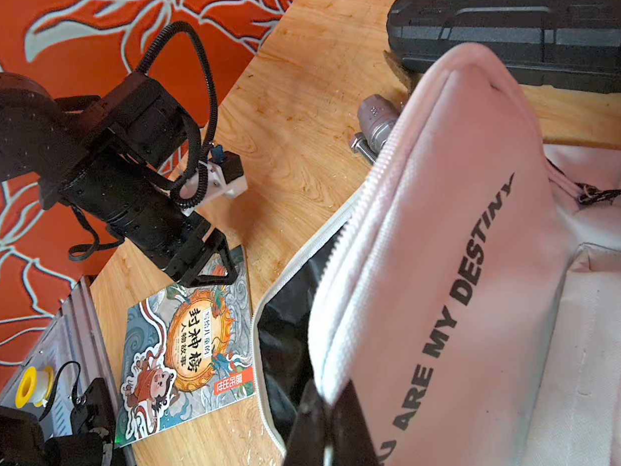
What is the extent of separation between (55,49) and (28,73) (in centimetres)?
4.7

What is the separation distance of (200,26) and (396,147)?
1.959 feet

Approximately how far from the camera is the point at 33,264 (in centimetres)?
61.6

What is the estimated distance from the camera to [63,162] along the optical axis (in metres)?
0.276

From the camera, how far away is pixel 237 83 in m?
0.589

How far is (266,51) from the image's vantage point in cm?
57.2

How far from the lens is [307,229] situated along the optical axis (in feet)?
1.348

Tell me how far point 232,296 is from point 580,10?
44.1 centimetres

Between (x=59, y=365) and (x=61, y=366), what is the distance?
1.5 cm

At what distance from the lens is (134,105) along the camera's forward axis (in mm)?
296

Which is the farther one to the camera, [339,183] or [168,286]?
[168,286]

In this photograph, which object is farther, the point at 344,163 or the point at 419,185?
the point at 344,163

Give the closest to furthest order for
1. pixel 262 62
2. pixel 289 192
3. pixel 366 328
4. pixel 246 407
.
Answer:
pixel 366 328, pixel 246 407, pixel 289 192, pixel 262 62

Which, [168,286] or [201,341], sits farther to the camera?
[168,286]

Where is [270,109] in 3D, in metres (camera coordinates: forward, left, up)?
(0.516, 0.062, 0.181)

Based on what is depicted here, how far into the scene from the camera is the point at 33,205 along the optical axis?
56.7 centimetres

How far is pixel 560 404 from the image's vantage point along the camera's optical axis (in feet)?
0.687

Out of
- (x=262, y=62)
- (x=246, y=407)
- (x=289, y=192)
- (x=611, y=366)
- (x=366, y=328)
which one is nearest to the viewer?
(x=366, y=328)

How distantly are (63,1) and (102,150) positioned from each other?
0.318m

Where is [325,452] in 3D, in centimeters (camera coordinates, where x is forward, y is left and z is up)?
(7.5, -0.3, -4.3)

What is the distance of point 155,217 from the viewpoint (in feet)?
1.129

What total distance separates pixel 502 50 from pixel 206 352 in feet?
1.468

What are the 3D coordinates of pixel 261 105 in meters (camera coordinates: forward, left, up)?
(0.534, 0.079, 0.194)
